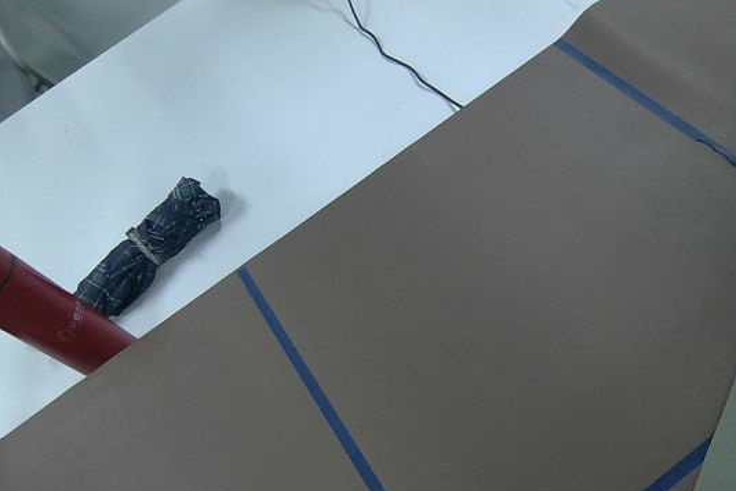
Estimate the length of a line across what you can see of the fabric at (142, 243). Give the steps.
Real size ≈ 5.2 cm
Edge pixels: (129, 230), (161, 262)
Size in pixels = √((161 - 129)² + (262 - 230)²) = 45 px
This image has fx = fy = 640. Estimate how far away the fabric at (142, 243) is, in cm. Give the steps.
Depth = focal length · real size / size in pixels = 640 · 5.2 / 45 = 74.0 cm
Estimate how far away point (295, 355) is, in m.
0.565
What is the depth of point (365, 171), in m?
0.791
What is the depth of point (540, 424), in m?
0.481
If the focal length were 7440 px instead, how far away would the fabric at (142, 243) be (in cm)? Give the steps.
Depth = focal length · real size / size in pixels = 7440 · 5.2 / 45 = 859.7 cm
